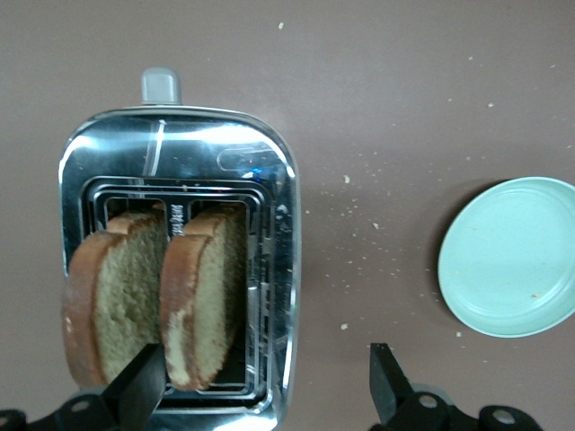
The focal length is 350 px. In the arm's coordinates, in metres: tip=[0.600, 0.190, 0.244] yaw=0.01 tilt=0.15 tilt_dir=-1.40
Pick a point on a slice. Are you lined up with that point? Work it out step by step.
Slice: pixel (202, 291)
Spot straight below the gripper: (271, 289)
Gap right in the picture ≈ -0.037 m
Gap up in the picture ≈ 0.016 m
Picture right, in the arm's axes = (cos(yaw), sin(yaw)) = (cos(0.01), sin(0.01)) = (1.000, 0.010)
Picture up, in the arm's axes = (-sin(yaw), cos(yaw)) = (-0.010, 1.000)
Move = gap right × picture right + gap up × picture up = -0.037 × (1.000, 0.010) + 0.016 × (-0.010, 1.000) = (-0.037, 0.016) m
New position = tip + move = (0.600, 0.190) + (-0.037, 0.016) = (0.563, 0.206) m
Length of the move = √((-0.037)² + 0.016²) = 0.040 m
Lined up (within 0.02 m)? 0.040 ≥ 0.02, so no
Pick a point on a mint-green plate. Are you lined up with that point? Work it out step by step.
Mint-green plate: pixel (508, 249)
Spot straight below the gripper: (271, 289)
Gap right in the picture ≈ 0.282 m
Gap up in the picture ≈ -0.042 m (measured in the arm's xy plane; from this camera angle, the point appears above the landing spot)
Picture right, in the arm's axes = (cos(yaw), sin(yaw)) = (cos(0.01), sin(0.01)) = (1.000, 0.010)
Picture up, in the arm's axes = (-sin(yaw), cos(yaw)) = (-0.010, 1.000)
Move = gap right × picture right + gap up × picture up = 0.282 × (1.000, 0.010) + (-0.042) × (-0.010, 1.000) = (0.282, -0.039) m
New position = tip + move = (0.600, 0.190) + (0.282, -0.039) = (0.882, 0.151) m
Length of the move = √(0.282² + (-0.039)²) = 0.285 m
Lined up (within 0.02 m)? 0.285 ≥ 0.02, so no
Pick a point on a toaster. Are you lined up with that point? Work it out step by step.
Toaster: pixel (184, 159)
Spot straight below the gripper: (271, 289)
Gap right in the picture ≈ -0.049 m
Gap up in the picture ≈ 0.086 m
Picture right, in the arm's axes = (cos(yaw), sin(yaw)) = (cos(0.01), sin(0.01)) = (1.000, 0.010)
Picture up, in the arm's axes = (-sin(yaw), cos(yaw)) = (-0.010, 1.000)
Move = gap right × picture right + gap up × picture up = -0.049 × (1.000, 0.010) + 0.086 × (-0.010, 1.000) = (-0.050, 0.086) m
New position = tip + move = (0.600, 0.190) + (-0.050, 0.086) = (0.550, 0.276) m
Length of the move = √((-0.050)² + 0.086²) = 0.099 m
Lined up (within 0.02 m)? 0.099 ≥ 0.02, so no
